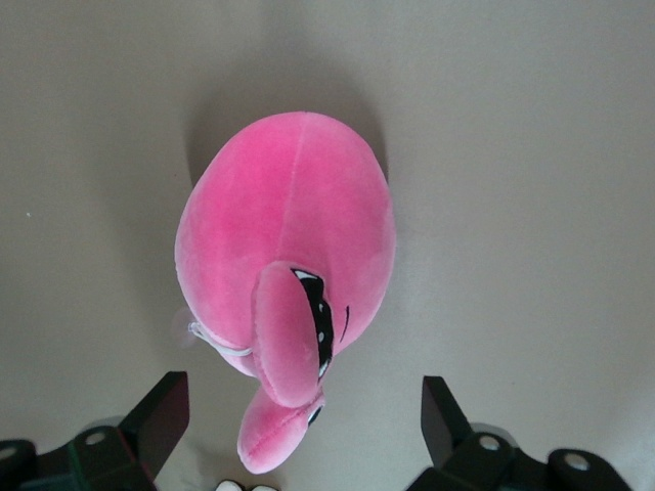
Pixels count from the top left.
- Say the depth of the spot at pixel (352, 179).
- Around 0.22 m.
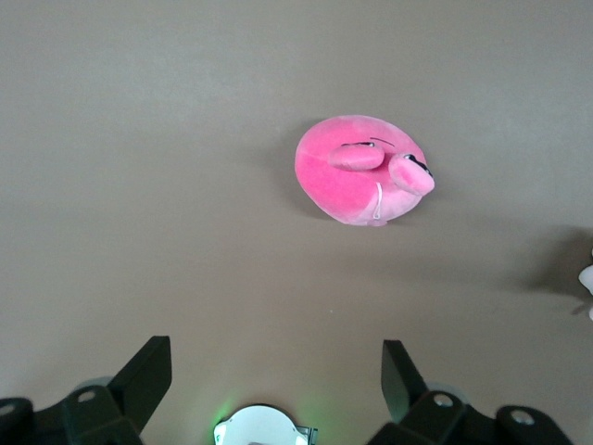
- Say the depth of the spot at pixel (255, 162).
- Around 0.58 m.
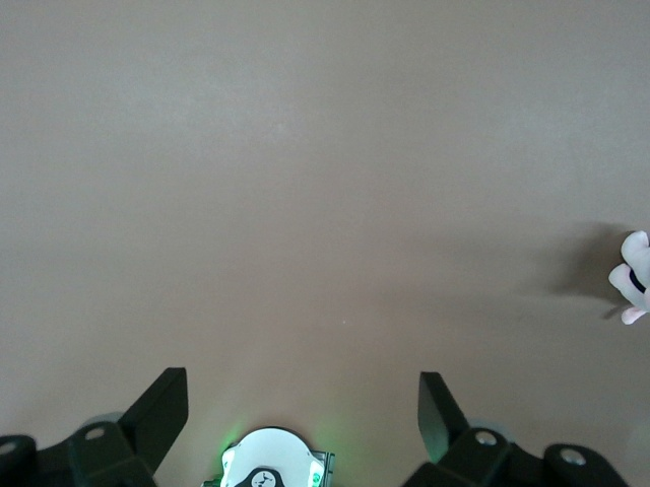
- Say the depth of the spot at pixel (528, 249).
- Around 0.60 m.
